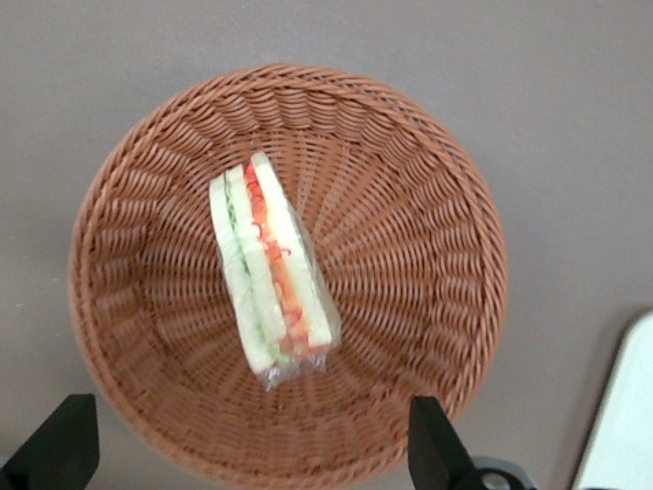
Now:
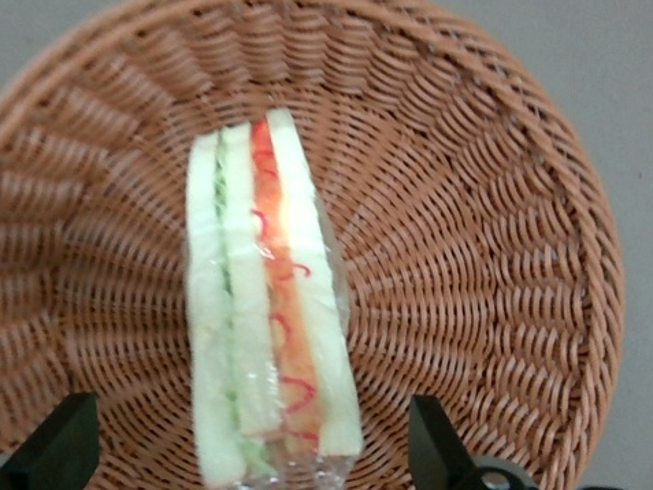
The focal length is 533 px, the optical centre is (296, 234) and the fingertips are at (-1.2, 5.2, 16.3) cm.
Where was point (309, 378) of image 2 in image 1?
[297, 308]
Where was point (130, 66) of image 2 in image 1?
[161, 148]
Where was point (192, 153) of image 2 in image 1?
[210, 192]
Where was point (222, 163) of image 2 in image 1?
[229, 195]
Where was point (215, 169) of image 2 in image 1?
[226, 200]
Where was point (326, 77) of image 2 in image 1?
[284, 121]
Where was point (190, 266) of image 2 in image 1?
[223, 262]
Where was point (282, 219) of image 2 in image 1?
[270, 224]
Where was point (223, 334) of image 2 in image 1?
[248, 296]
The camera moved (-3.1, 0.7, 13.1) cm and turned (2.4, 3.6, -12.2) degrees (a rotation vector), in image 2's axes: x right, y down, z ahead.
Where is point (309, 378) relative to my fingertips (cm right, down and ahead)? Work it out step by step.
Same point in image 1: (297, 308)
Lens distortion: small
Corrected for the turn = (297, 308) rotated by (-2.4, -3.6, 12.2) degrees = (245, 326)
Disparity in x = 245 - 309 = -64 px
Pixels from centre = 245 - 296 = -51 px
Depth = (focal length * move right - pixels from centre * move ahead) / disparity = (533 * (-3.1) - (-51) * 13.1) / (-64) = (-1652.3 - (-668.1)) / (-64) = -984.2 / (-64) = 15.4 cm
Right of the camera = (x - centre x) * depth / focal length = (309 - 296) * 15.4 / 533 = 0.4 cm
Down from the camera = (y - centre y) * depth / focal length = (378 - 234) * 15.4 / 533 = 4.2 cm
From the fingertips = (right, down, depth) - fingertips = (0.4, 4.2, 15.4) - (-1.2, 5.2, 16.3) = (1.6, -1.0, -0.9) cm
Between the fingers? maybe
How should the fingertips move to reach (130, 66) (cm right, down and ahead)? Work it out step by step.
Same point in image 1: (161, 148)
Lens distortion: small
Corrected for the turn = (161, 148) rotated by (-2.4, -3.6, 12.2) degrees = (145, 139)
Disparity in y = 139 - 66 = 73 px
Pixels from centre = 139 - 234 = -95 px
Depth = (focal length * move down - pixels from centre * move ahead) / disparity = (533 * 0.7 - (-95) * 13.1) / 73 = (373.1 - (-1244.5)) / 73 = 1617.6 / 73 = 22.2 cm
Right of the camera = (x - centre x) * depth / focal length = (130 - 296) * 22.2 / 533 = -6.9 cm
Down from the camera = (y - centre y) * depth / focal length = (66 - 234) * 22.2 / 533 = -7.0 cm
From the fingertips = (right, down, depth) - fingertips = (-6.9, -7.0, 22.2) - (-1.2, 5.2, 16.3) = (-5.7, -12.2, 5.9) cm
Between the fingers? no
